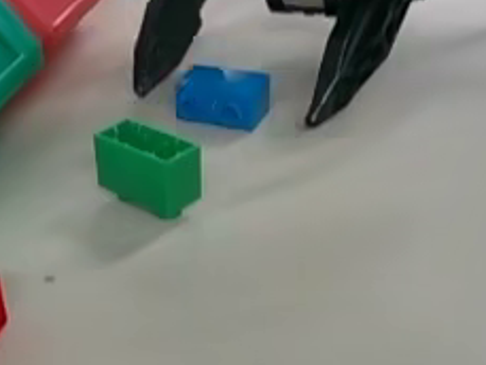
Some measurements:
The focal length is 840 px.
Operator: In the real world, how long is the blue block at column 232, row 100?
Robot: About 0.033 meters.
Operator: From end to end, how long is the green block at column 147, row 166?
Robot: About 0.038 meters.
Operator: Please work out how wide the green block at column 147, row 166 is.
Robot: About 0.025 meters.
Operator: Of the two, the blue block at column 232, row 100 and the green block at column 147, row 166, which one is farther back?
Robot: The blue block.
Operator: what is distance between the green block at column 147, row 166 and the blue block at column 232, row 100
Robot: About 0.063 meters.
Operator: Planning a pinch grasp on the blue block at column 232, row 100: how wide is it?
Robot: About 0.020 meters.
